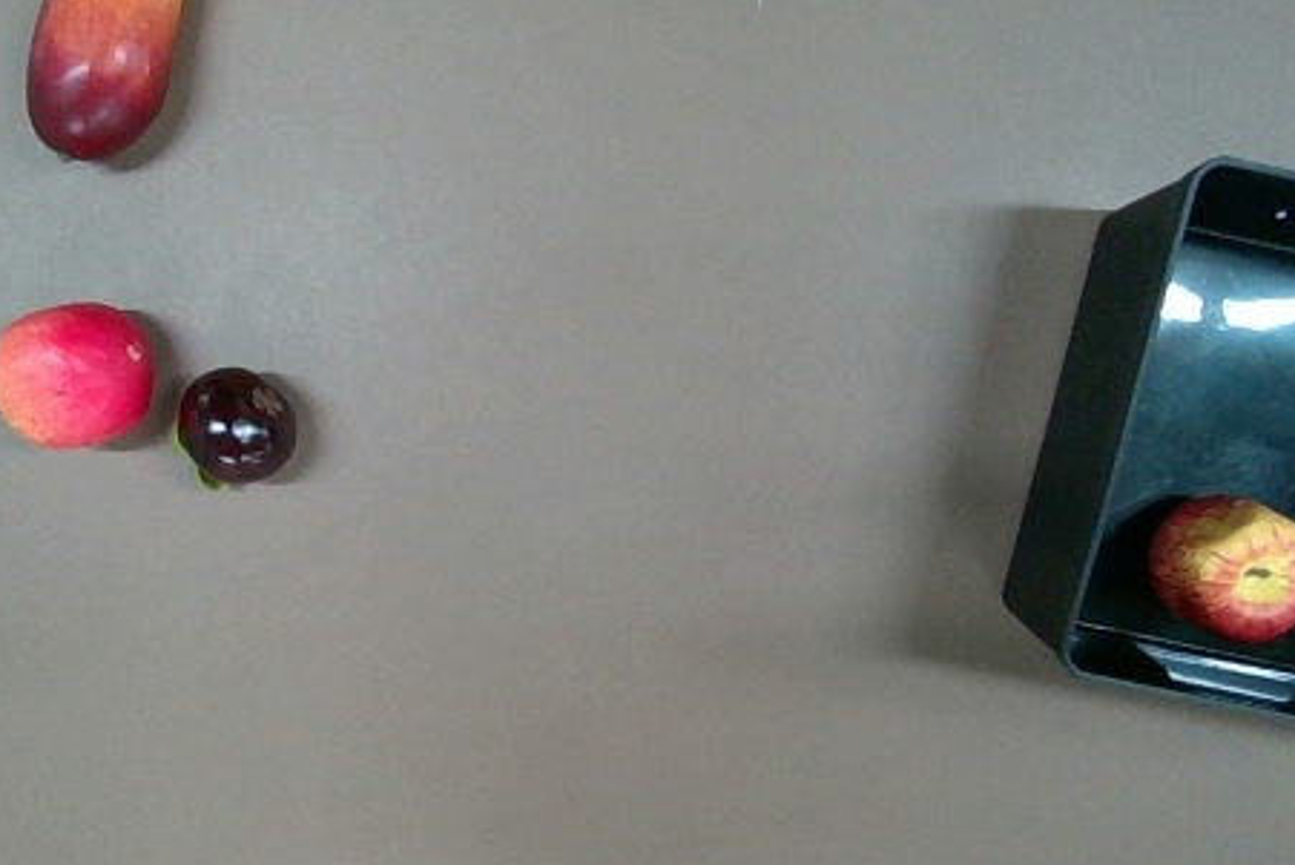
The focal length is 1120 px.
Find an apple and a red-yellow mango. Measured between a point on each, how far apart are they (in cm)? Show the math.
Apple: pixel (1239, 573), depth ~ 54.5 cm
Red-yellow mango: pixel (101, 44), depth ~ 53.9 cm
Offset across the image ~ 61.6 cm
Depth offset = 54.5 - 53.9 = 0.6 cm
Straight-line distance = sqrt(offset across the image**2 + depth offset**2) = sqrt(61.6**2 + 0.6**2) = 61.6 cm
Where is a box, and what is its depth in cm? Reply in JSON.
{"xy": [1264, 308], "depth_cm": 59.3}
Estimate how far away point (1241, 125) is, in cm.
58.1
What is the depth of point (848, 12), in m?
0.577
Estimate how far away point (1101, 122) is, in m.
0.582
